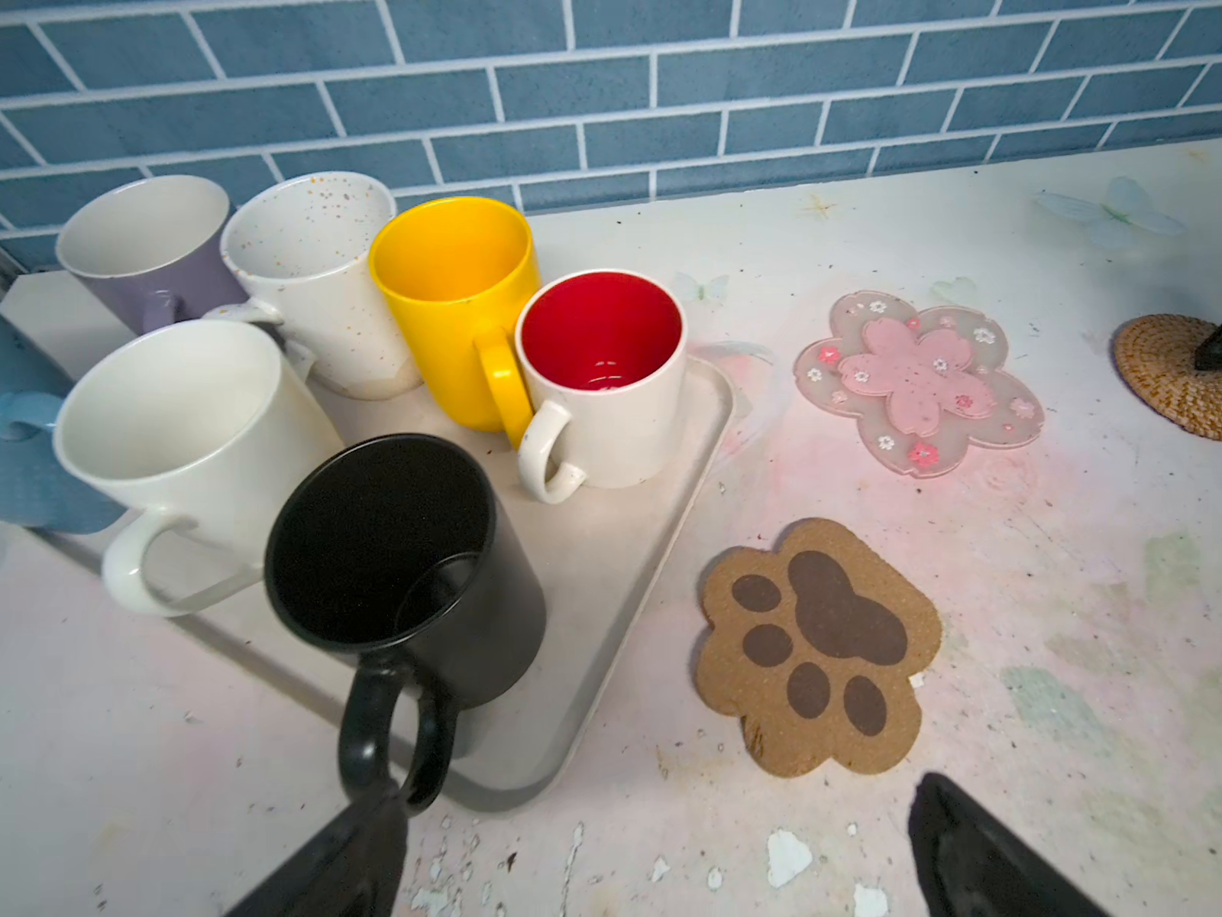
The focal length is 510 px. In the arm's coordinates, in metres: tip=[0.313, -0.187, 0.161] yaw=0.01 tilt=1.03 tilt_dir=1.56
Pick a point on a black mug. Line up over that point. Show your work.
Black mug: pixel (396, 575)
Spot straight below the gripper: (646, 813)
Error right in the picture ≈ -0.124 m
Error up in the picture ≈ 0.094 m
Picture right, in the arm's axes = (cos(yaw), sin(yaw)) = (cos(0.01), sin(0.01)) = (1.000, 0.010)
Picture up, in the arm's axes = (-sin(yaw), cos(yaw)) = (-0.010, 1.000)
Move = error right * picture right + error up * picture up = -0.124 * (1.000, 0.010) + 0.094 * (-0.010, 1.000) = (-0.125, 0.093) m
Goal = tip + move = (0.313, -0.187) + (-0.125, 0.093) = (0.188, -0.094) m
Distance to move = sqrt((-0.125)^2 + 0.093^2) = 0.156 m
Lined up before the move (within 0.02 m)? 0.156 >= 0.02, so no
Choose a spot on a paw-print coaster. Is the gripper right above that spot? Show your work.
Paw-print coaster: pixel (819, 644)
Spot straight below the gripper: (646, 813)
Error right in the picture ≈ 0.087 m
Error up in the picture ≈ 0.067 m
Picture right, in the arm's axes = (cos(yaw), sin(yaw)) = (cos(0.01), sin(0.01)) = (1.000, 0.010)
Picture up, in the arm's axes = (-sin(yaw), cos(yaw)) = (-0.010, 1.000)
Move = error right * picture right + error up * picture up = 0.087 * (1.000, 0.010) + 0.067 * (-0.010, 1.000) = (0.086, 0.068) m
Goal = tip + move = (0.313, -0.187) + (0.086, 0.068) = (0.399, -0.119) m
Distance to move = sqrt(0.086^2 + 0.068^2) = 0.110 m
Lined up (within 0.02 m)? 0.110 >= 0.02, so no
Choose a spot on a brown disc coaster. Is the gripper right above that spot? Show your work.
Brown disc coaster: pixel (1221, 406)
Spot straight below the gripper: (646, 813)
Error right in the picture ≈ 0.366 m
Error up in the picture ≈ 0.208 m
Picture right, in the arm's axes = (cos(yaw), sin(yaw)) = (cos(0.01), sin(0.01)) = (1.000, 0.010)
Picture up, in the arm's axes = (-sin(yaw), cos(yaw)) = (-0.010, 1.000)
Move = error right * picture right + error up * picture up = 0.366 * (1.000, 0.010) + 0.208 * (-0.010, 1.000) = (0.364, 0.212) m
Goal = tip + move = (0.313, -0.187) + (0.364, 0.212) = (0.677, 0.025) m
Distance to move = sqrt(0.364^2 + 0.212^2) = 0.421 m
Lined up (within 0.02 m)? 0.421 >= 0.02, so no
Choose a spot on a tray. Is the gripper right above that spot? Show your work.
Tray: pixel (600, 539)
Spot straight below the gripper: (646, 813)
Error right in the picture ≈ -0.027 m
Error up in the picture ≈ 0.121 m
Picture right, in the arm's axes = (cos(yaw), sin(yaw)) = (cos(0.01), sin(0.01)) = (1.000, 0.010)
Picture up, in the arm's axes = (-sin(yaw), cos(yaw)) = (-0.010, 1.000)
Move = error right * picture right + error up * picture up = -0.027 * (1.000, 0.010) + 0.121 * (-0.010, 1.000) = (-0.028, 0.121) m
Goal = tip + move = (0.313, -0.187) + (-0.028, 0.121) = (0.285, -0.066) m
Distance to move = sqrt((-0.028)^2 + 0.121^2) = 0.124 m
Lined up (within 0.02 m)? 0.124 >= 0.02, so no
